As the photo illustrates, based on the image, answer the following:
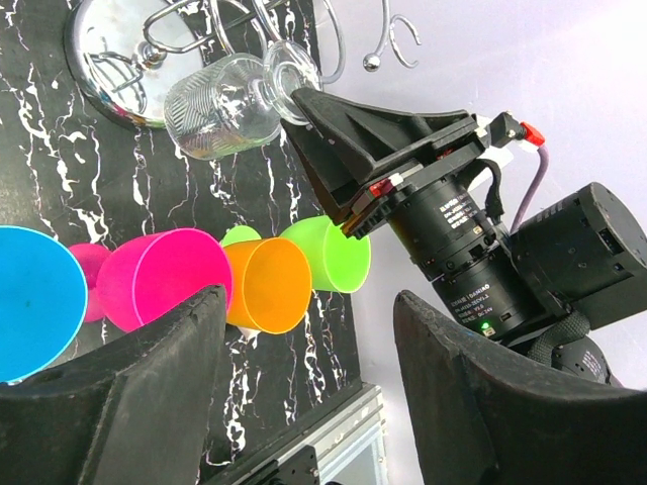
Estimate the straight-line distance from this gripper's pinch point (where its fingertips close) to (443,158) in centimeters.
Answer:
17.9

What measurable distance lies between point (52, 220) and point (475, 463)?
41.7cm

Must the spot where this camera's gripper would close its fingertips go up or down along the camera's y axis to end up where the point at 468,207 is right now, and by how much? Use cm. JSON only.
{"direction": "up", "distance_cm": 4.1}

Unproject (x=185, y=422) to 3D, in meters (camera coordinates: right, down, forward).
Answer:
(-0.033, 0.044, 0.104)

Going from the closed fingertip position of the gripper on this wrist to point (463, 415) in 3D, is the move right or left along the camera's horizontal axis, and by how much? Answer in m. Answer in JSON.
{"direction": "right", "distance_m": 0.032}

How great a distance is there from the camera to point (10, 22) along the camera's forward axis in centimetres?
36.7

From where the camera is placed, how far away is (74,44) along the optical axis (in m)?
0.394

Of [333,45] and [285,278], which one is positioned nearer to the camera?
[285,278]

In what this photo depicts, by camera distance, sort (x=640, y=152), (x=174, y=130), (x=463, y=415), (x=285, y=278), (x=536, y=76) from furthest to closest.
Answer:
(x=536, y=76), (x=640, y=152), (x=285, y=278), (x=174, y=130), (x=463, y=415)

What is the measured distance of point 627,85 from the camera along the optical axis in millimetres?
486

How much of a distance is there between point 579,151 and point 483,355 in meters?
0.531

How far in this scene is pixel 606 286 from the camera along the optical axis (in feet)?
0.787

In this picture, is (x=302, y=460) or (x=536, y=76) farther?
(x=302, y=460)

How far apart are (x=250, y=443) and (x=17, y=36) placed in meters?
0.506

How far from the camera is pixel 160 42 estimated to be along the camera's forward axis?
0.450 metres

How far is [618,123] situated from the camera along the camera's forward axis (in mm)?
497

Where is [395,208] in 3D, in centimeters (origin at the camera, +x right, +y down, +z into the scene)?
(4.6, -2.1, 28.0)

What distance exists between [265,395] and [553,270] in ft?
1.422

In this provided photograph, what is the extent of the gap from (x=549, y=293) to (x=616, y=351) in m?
0.376

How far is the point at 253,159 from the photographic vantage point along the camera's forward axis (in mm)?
580

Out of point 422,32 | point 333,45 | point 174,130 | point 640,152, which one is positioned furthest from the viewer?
point 333,45

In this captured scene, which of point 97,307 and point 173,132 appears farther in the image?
point 97,307

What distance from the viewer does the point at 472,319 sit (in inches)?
11.04

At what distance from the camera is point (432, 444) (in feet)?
0.336

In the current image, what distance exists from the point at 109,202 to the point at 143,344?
0.382 meters

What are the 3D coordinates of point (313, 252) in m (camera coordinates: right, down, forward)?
(-0.010, 0.010, 0.436)

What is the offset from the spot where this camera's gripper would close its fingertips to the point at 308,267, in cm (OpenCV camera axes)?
(-0.8, 0.4, 25.5)
